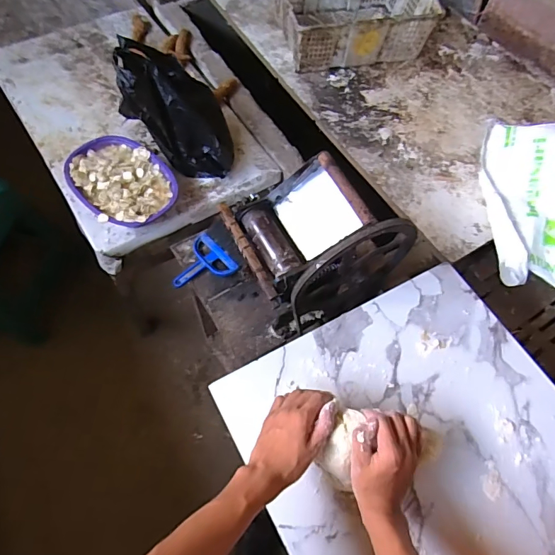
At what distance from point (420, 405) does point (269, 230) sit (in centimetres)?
40.2

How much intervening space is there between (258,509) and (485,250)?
3.327ft

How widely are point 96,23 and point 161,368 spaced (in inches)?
50.42

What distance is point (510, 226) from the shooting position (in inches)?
40.32

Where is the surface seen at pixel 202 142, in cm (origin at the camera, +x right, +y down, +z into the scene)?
(-19.8, -35.3, 110.2)

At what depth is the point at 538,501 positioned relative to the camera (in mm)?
608

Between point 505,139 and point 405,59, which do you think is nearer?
point 505,139

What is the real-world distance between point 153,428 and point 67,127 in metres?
1.064

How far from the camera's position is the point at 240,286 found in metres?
1.015

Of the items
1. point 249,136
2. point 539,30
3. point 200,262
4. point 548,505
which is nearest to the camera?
point 548,505

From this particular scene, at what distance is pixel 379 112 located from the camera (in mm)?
1314

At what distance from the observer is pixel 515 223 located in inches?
41.00

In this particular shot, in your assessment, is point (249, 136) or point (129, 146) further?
point (249, 136)

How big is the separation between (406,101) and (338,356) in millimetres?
996

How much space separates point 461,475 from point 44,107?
1.430 metres

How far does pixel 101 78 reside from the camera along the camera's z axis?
1.372 m

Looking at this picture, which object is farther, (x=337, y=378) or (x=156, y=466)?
(x=156, y=466)

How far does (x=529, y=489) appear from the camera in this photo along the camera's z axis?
615 millimetres

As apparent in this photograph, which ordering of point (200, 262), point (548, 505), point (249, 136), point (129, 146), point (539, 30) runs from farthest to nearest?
1. point (539, 30)
2. point (249, 136)
3. point (129, 146)
4. point (200, 262)
5. point (548, 505)

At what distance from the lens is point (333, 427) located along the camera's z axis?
546 mm

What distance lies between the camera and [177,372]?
5.218 feet

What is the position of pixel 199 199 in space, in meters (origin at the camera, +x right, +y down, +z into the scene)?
(-0.215, -0.217, 1.166)

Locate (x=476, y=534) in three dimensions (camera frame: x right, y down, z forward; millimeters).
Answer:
(276, 357, 583)
